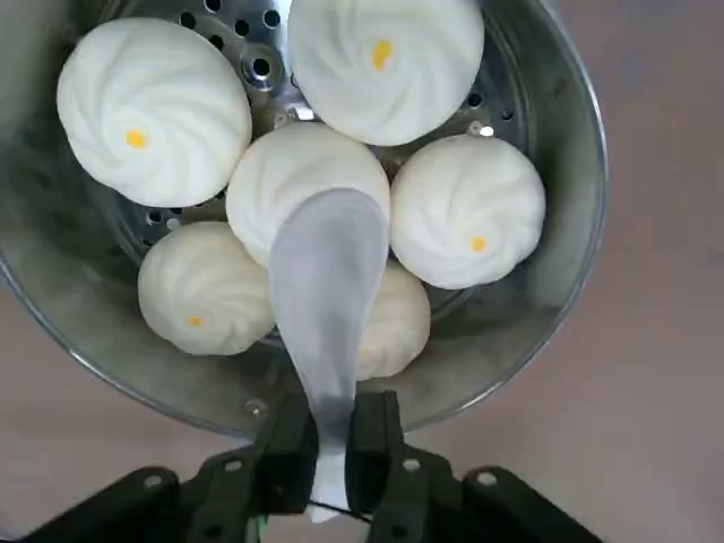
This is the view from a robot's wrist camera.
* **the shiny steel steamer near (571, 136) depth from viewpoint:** 0.17 m
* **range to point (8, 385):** 0.50 m
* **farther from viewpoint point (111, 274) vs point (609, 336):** point (609, 336)
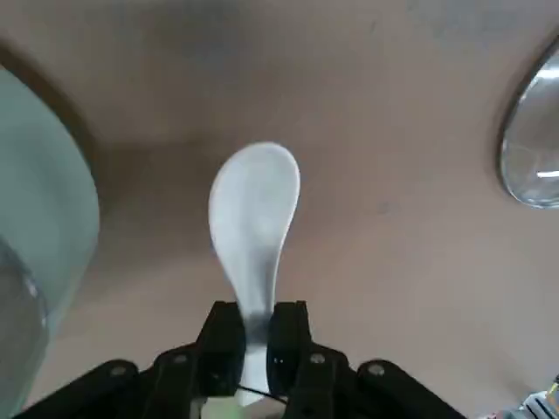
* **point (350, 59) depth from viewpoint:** 0.27 m
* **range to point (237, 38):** 0.24 m
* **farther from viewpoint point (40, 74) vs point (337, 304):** point (337, 304)
